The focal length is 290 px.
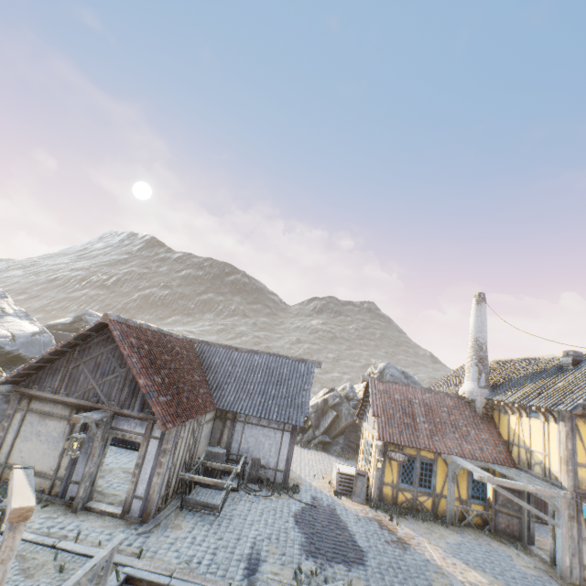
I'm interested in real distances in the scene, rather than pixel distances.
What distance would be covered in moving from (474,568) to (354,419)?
12.9m

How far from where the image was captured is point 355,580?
27.7 feet

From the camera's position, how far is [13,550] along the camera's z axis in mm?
3863

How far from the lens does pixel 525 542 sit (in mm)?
12656

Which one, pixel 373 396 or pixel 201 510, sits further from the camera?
pixel 373 396

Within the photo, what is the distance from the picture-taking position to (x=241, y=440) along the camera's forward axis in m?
14.5

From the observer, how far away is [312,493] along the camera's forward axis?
13.9 metres

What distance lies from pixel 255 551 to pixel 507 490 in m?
12.0

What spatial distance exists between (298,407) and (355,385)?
1316 centimetres

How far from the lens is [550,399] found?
12.4m

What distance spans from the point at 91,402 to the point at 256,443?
780 cm

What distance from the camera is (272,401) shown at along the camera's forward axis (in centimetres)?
1464

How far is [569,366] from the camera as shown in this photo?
46.0 feet

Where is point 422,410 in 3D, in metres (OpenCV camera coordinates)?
(6.99, 6.35, 15.80)

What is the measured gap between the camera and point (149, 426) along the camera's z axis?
976 centimetres

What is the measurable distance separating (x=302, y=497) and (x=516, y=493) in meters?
9.70

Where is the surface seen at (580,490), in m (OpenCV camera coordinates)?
(10.93, 7.51, 11.16)

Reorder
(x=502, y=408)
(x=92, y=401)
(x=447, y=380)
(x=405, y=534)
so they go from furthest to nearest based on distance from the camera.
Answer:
(x=447, y=380) > (x=502, y=408) > (x=405, y=534) > (x=92, y=401)

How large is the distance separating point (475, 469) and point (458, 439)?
2.89 m

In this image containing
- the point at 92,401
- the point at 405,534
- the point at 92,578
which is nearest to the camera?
the point at 92,578

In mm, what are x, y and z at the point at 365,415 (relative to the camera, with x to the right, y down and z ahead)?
(4526, 7601, 18219)

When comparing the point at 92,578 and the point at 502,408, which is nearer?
the point at 92,578
